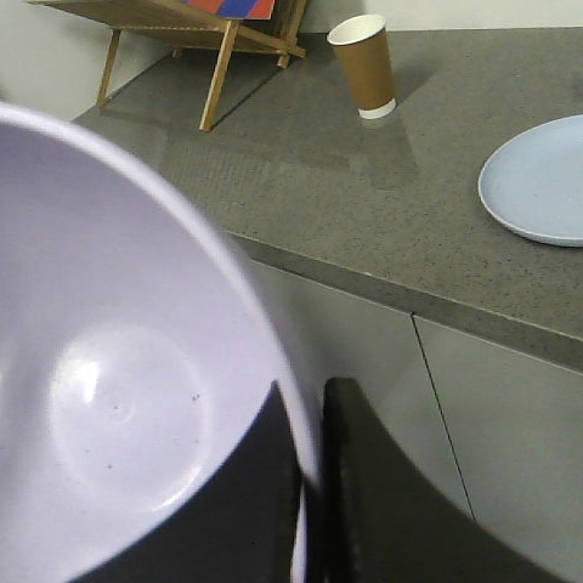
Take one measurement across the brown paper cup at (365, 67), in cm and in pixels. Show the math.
True span ≈ 6.9 cm
Edges: (345, 76), (389, 57)
Span in the image = sqrt((389 - 345)^2 + (76 - 57)^2) = 48 px
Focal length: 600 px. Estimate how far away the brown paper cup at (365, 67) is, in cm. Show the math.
Depth = focal length * true span / span in the image = 600 * 6.9 / 48 = 86.2 cm
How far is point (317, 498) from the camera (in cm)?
9.3
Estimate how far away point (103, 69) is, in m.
1.399
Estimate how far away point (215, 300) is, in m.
0.139
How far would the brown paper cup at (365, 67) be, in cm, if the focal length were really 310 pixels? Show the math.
Depth = focal length * true span / span in the image = 310 * 6.9 / 48 = 44.6 cm
